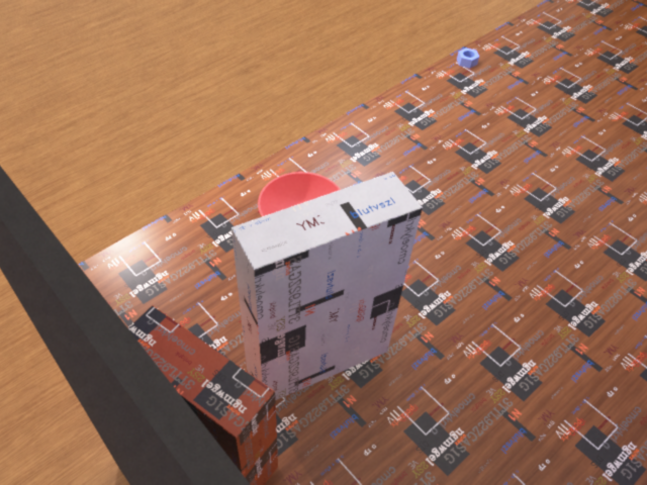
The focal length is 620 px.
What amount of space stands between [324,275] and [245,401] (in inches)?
6.07

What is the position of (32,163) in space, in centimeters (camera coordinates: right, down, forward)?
(-103.1, -28.2, 215.9)

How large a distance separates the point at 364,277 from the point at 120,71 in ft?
7.04

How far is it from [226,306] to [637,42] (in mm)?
1107

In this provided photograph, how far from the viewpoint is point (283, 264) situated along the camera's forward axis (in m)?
0.61

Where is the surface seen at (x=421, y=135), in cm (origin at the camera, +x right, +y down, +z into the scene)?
(18.4, -20.2, 119.1)

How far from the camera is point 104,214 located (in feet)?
6.63

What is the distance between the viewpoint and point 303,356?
0.78 meters

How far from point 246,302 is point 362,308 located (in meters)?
0.15

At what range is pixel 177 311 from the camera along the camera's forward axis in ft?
3.01

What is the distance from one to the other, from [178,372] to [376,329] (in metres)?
0.29

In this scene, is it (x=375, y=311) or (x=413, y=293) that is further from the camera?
(x=413, y=293)

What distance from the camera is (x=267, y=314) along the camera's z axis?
66.8cm

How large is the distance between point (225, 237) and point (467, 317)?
39.8 centimetres

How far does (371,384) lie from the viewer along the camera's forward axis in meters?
0.86

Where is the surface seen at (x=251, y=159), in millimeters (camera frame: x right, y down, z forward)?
(-258, -298, 2215)

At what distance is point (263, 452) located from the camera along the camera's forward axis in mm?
688

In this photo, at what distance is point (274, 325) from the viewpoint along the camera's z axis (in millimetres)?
692

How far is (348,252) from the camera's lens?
0.65 meters
